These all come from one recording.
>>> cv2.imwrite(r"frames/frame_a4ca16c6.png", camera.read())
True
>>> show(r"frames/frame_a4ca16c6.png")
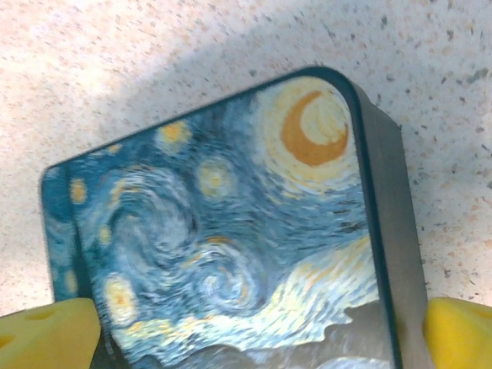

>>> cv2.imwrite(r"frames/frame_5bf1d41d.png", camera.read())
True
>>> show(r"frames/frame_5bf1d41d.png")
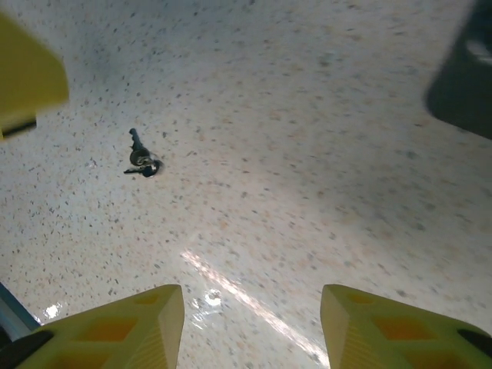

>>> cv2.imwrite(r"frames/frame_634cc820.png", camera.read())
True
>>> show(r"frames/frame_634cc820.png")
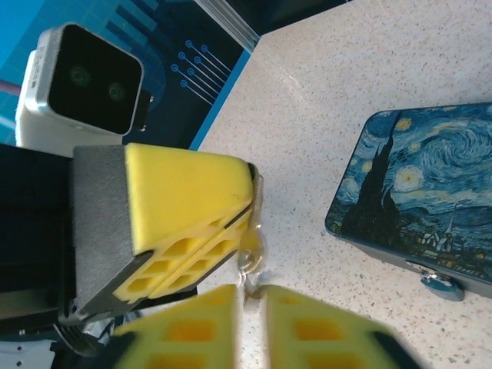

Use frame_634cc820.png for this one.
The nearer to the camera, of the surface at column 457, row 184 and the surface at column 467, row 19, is the surface at column 457, row 184.
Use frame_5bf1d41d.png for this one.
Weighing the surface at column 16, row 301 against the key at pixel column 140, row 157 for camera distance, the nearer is the key at pixel column 140, row 157.
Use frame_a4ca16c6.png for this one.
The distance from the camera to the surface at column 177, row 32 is 0.222 meters.
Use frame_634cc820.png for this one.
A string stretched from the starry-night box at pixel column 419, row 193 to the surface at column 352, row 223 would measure 0.056 meters.
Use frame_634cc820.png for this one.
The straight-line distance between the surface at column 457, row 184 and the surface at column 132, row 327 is 0.226 meters.
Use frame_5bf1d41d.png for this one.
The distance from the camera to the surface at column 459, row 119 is 0.153 meters.
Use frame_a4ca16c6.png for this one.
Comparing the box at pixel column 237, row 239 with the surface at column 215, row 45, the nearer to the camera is the box at pixel column 237, row 239.
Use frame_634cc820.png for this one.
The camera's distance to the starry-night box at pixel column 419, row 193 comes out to 0.225 meters.
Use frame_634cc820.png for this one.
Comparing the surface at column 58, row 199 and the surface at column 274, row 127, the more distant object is the surface at column 274, row 127.
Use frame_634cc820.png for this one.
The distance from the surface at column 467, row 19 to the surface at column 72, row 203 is 0.456 meters.
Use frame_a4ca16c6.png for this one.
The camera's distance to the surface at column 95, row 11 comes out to 0.274 meters.
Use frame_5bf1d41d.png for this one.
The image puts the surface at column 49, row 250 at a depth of 0.245 meters.
